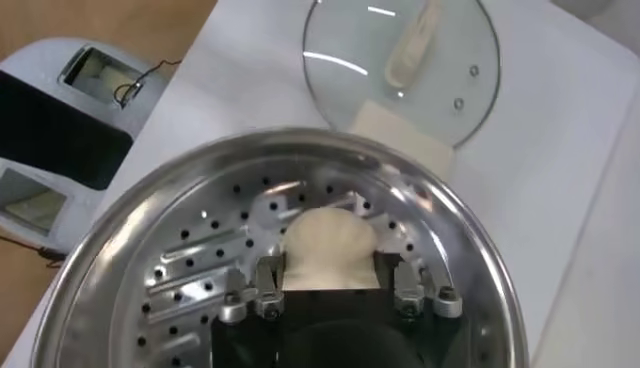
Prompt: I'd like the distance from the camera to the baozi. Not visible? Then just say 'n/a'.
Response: 24.0cm

